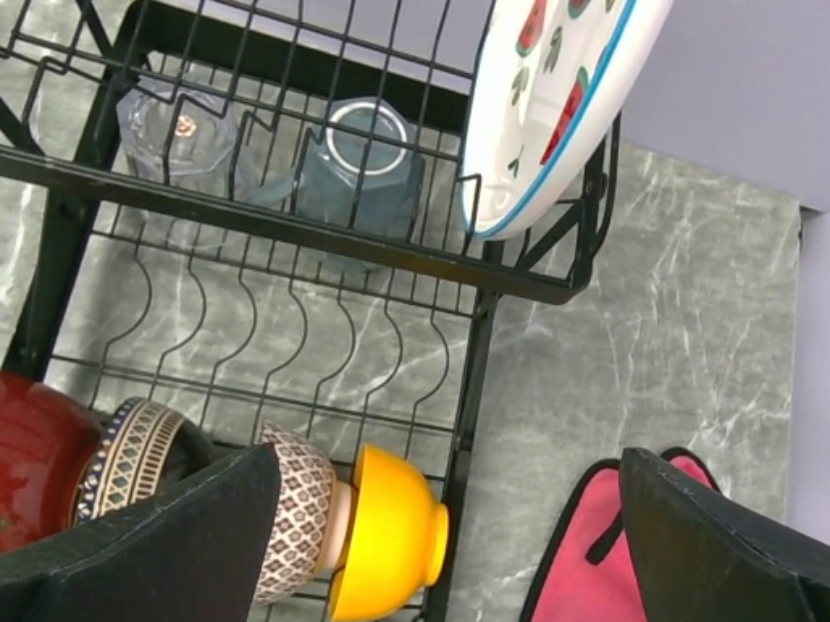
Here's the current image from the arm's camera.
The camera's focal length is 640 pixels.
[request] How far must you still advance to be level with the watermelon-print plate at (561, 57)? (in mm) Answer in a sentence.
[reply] Moving straight along its axis, the tool tip reaches the level of the watermelon-print plate at (561, 57) after 167 millimetres.
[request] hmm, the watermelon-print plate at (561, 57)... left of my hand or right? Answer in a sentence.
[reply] Horizontally, the watermelon-print plate at (561, 57) is offset from the gripper to the right.
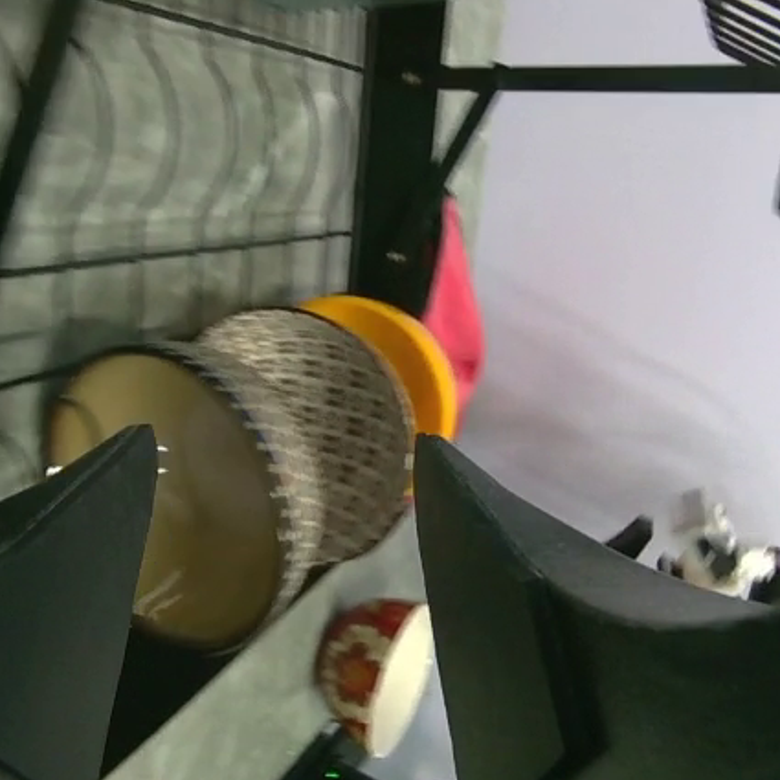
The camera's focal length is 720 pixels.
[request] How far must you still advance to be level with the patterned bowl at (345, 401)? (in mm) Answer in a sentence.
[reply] Moving straight along its axis, the tool tip reaches the level of the patterned bowl at (345, 401) after 89 millimetres.
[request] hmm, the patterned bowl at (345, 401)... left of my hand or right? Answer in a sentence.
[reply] Horizontally, the patterned bowl at (345, 401) is offset from the gripper to the right.
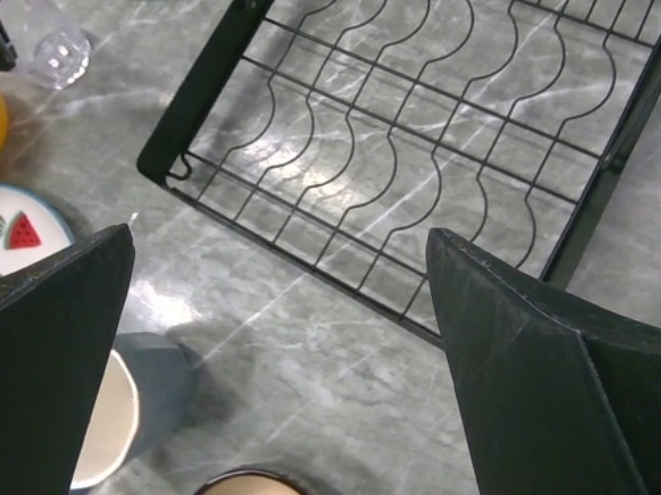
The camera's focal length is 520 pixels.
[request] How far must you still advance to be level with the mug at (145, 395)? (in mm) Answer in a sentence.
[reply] Moving straight along its axis, the tool tip reaches the level of the mug at (145, 395) after 13 millimetres.
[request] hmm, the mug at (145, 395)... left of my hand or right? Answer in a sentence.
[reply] Horizontally, the mug at (145, 395) is offset from the gripper to the left.
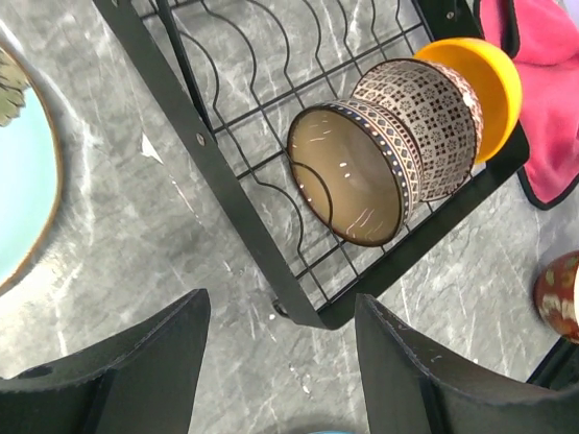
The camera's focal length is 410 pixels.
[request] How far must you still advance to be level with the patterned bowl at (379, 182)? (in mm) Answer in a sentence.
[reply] Moving straight along its axis, the tool tip reaches the level of the patterned bowl at (379, 182) after 136 millimetres.
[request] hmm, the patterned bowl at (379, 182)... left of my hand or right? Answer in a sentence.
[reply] Horizontally, the patterned bowl at (379, 182) is offset from the gripper to the right.
